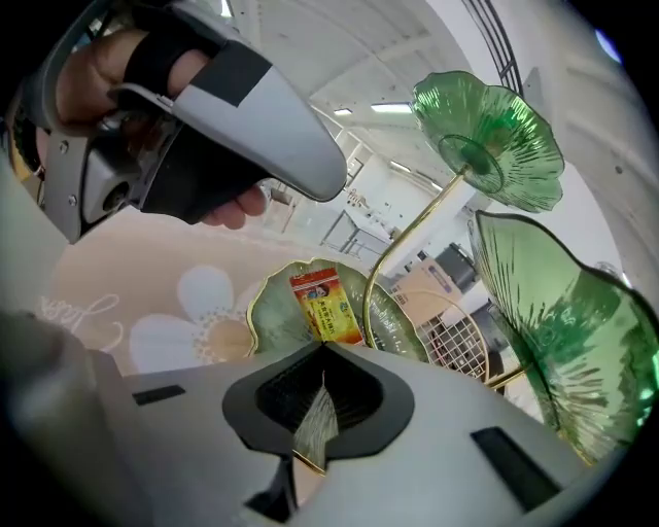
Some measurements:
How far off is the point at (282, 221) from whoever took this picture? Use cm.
211 centimetres
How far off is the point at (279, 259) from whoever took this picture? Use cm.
24 centimetres
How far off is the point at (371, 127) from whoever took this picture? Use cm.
352 centimetres
